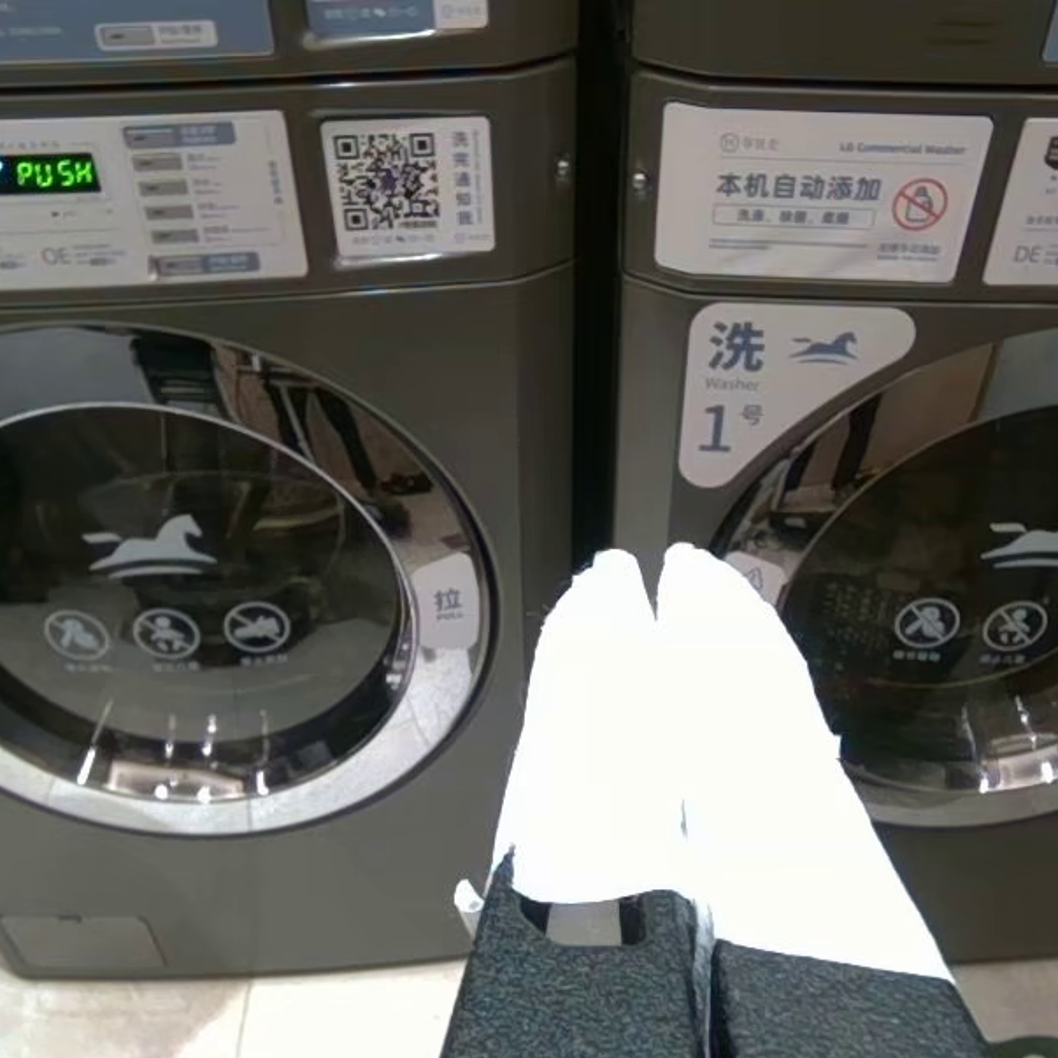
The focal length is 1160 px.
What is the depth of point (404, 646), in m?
0.99
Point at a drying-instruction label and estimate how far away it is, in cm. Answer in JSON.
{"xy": [807, 195], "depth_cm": 70.0}
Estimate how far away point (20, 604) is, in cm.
93.5
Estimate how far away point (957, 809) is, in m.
1.12
